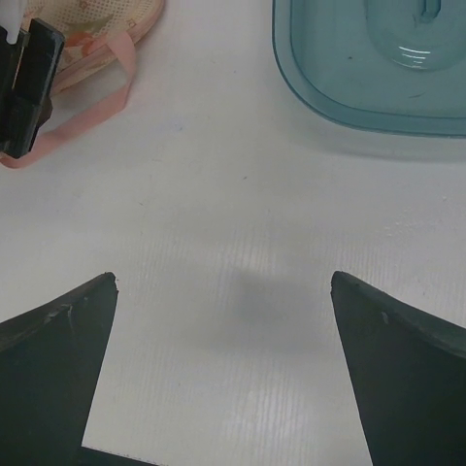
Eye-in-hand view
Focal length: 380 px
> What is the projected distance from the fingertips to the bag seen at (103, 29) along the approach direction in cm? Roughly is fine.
28 cm
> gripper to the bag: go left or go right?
left
